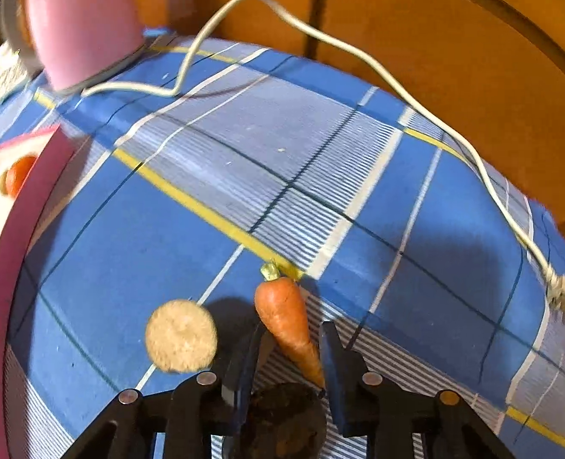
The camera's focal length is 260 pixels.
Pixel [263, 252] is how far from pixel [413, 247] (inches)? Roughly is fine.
4

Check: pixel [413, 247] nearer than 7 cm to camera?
no

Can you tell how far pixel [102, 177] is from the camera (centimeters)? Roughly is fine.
15

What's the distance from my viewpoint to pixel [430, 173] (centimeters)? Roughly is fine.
17

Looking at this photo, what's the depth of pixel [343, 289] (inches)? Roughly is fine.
5

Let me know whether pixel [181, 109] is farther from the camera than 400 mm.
no

